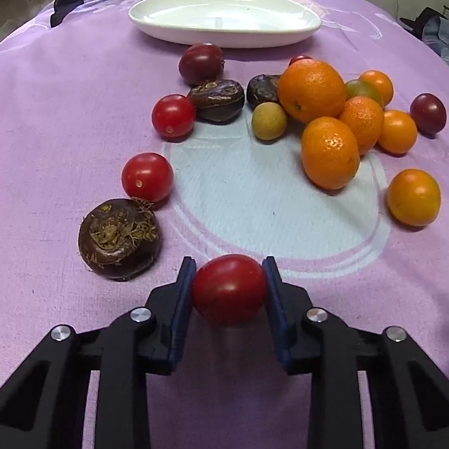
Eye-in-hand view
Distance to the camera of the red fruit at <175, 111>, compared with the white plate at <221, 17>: closer.
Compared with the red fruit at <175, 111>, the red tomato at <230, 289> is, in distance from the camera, closer.
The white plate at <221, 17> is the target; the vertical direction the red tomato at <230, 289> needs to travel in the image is up.
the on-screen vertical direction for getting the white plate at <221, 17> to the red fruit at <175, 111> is down
